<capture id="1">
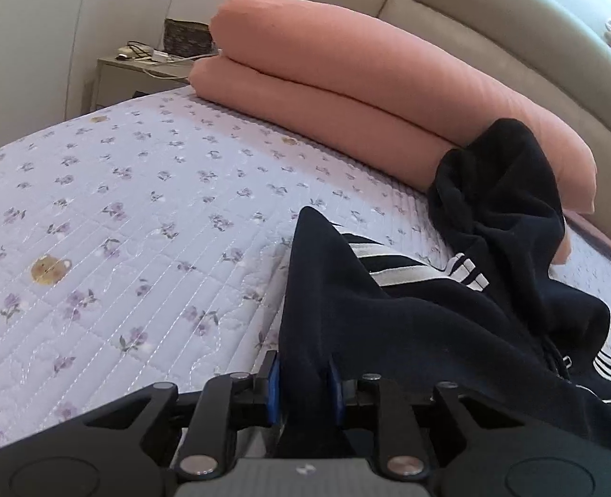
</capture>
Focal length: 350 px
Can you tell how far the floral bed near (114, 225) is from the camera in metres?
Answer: 0.205 m
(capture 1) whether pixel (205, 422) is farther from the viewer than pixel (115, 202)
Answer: Nope
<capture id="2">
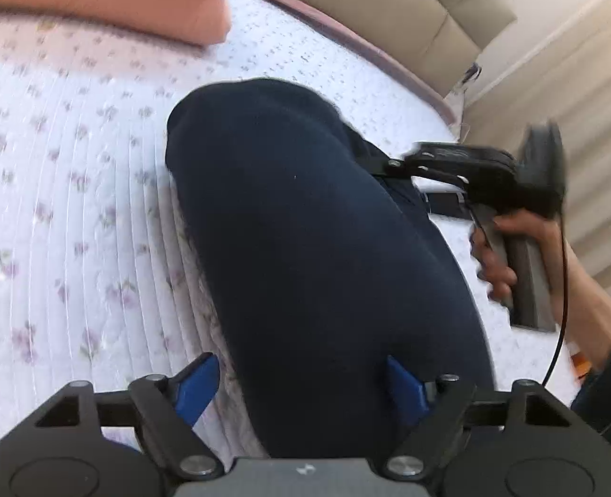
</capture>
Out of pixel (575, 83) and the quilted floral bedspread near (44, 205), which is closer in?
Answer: The quilted floral bedspread near (44, 205)
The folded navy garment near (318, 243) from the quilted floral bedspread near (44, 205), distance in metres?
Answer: 0.170 m
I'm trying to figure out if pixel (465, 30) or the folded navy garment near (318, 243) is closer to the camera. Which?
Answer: The folded navy garment near (318, 243)
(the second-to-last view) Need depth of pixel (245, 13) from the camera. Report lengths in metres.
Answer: 0.365 m
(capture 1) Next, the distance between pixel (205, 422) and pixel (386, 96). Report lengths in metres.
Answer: 0.409 m
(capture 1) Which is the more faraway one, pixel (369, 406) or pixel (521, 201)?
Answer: Pixel (521, 201)
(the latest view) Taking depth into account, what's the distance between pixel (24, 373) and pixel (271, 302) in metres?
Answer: 0.131 m
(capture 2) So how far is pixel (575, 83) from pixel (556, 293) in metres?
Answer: 1.688 m
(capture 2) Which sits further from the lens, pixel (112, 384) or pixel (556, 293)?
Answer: Pixel (556, 293)
